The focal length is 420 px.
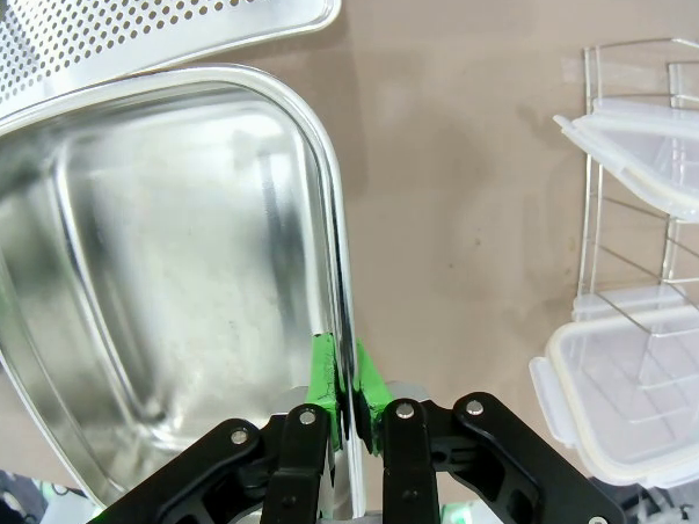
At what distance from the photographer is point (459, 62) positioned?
26.9 centimetres

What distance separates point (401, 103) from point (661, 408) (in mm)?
401

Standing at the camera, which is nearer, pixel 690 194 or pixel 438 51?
pixel 690 194

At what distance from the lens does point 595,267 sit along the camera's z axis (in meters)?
0.303

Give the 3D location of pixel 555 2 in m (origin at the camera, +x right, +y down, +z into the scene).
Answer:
(0.157, -0.201, 0.253)

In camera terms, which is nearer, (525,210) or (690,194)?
(690,194)

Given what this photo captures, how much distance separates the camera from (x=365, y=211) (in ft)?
0.976

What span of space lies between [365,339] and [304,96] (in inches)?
7.32

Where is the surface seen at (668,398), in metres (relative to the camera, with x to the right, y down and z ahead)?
(0.335, 0.142, 0.336)

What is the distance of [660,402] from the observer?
1.110 ft

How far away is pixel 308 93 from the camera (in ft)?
0.909

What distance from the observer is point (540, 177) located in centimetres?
28.8

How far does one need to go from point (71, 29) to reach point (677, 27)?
0.529 meters

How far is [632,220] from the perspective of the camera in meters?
0.293

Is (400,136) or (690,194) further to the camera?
(400,136)

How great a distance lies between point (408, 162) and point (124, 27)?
25.1 cm

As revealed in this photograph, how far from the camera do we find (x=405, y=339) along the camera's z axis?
1.053 feet

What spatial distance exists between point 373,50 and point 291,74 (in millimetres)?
60

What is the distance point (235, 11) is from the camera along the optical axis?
26.2 cm

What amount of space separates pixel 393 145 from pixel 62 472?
51.9 centimetres

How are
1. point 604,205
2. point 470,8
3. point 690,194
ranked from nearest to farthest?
1. point 690,194
2. point 470,8
3. point 604,205

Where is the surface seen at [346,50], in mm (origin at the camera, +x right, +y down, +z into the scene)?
(-3, -148, 269)

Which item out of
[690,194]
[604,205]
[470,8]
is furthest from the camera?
[604,205]
